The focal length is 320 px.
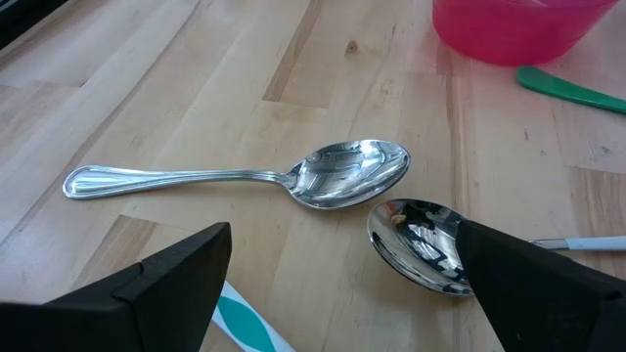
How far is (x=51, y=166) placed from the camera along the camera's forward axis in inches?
7.23

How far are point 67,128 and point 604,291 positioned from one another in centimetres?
26.2

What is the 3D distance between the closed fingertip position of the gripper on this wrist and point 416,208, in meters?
0.045

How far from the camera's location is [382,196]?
163 mm

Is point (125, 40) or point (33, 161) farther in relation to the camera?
point (125, 40)

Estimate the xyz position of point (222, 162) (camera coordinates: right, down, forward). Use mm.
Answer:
(-53, -9, 180)

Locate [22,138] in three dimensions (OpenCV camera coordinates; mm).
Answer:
(-184, -26, 198)

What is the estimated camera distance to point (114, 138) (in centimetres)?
19.5

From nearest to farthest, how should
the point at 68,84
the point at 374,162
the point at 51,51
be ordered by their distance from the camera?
the point at 374,162
the point at 68,84
the point at 51,51

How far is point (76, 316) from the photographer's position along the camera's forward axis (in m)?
0.047

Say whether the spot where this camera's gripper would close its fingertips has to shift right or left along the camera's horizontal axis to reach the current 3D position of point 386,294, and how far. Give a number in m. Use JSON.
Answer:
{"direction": "right", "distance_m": 0.020}

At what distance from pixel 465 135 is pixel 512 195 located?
0.142 feet

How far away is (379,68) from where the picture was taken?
0.222 m

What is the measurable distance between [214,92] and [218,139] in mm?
44

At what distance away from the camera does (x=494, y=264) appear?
0.087 meters

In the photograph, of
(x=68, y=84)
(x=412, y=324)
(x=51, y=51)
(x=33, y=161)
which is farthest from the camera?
(x=51, y=51)

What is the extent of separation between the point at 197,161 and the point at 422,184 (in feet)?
0.411

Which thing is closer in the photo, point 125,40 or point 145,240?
point 145,240

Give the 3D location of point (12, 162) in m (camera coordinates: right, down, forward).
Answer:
(-0.180, -0.010, 0.186)

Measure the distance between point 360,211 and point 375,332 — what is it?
5.6cm

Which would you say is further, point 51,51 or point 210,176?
point 51,51

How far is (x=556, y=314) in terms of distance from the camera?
0.224 ft

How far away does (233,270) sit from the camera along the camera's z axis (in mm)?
144

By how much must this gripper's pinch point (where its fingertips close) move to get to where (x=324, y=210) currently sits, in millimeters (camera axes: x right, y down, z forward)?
(-6, -3, 50)

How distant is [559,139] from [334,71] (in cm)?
14.4

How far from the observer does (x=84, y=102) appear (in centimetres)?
21.5

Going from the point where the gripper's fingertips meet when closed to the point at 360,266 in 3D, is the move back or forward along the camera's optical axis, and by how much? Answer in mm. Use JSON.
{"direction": "forward", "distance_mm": 34}
